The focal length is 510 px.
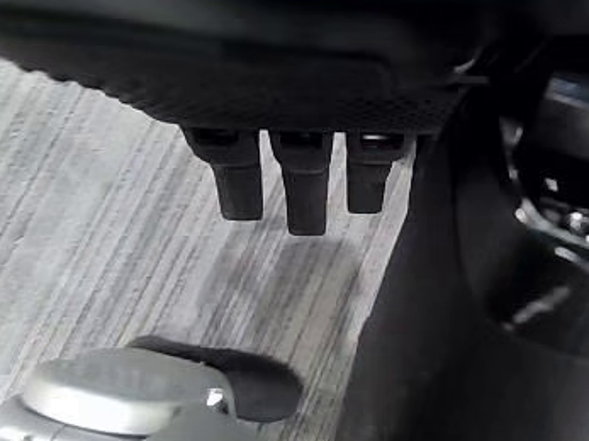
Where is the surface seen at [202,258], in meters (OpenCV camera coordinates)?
(-0.101, 0.043, 0.605)

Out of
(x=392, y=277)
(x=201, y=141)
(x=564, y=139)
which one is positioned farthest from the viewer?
(x=201, y=141)

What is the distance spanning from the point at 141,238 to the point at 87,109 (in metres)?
0.154

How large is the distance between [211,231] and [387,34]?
0.563 meters

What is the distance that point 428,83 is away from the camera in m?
0.068

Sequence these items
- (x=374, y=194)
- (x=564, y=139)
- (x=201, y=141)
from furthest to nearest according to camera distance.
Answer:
(x=374, y=194) → (x=201, y=141) → (x=564, y=139)

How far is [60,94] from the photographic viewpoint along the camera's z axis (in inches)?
23.95

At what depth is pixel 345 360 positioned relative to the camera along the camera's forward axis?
24.06 inches

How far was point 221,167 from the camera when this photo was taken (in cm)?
14.3

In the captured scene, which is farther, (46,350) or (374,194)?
(46,350)

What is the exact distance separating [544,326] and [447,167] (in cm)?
2.4

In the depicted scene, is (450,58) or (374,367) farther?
(374,367)

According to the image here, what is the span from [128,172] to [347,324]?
30.4 cm

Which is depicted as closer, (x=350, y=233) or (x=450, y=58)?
(x=450, y=58)

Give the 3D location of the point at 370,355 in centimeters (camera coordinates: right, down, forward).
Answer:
(1.4, 2.4, 9.0)

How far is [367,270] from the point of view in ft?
2.057

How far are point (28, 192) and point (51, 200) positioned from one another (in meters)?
0.025

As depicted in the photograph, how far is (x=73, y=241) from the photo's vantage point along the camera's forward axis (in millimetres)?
592

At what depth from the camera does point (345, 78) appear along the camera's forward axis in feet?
0.220

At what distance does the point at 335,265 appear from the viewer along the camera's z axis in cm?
62.3

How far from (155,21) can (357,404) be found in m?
0.073

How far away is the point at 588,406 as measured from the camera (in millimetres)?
64

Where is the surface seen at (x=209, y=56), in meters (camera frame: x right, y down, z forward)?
(-0.010, -0.019, 0.063)
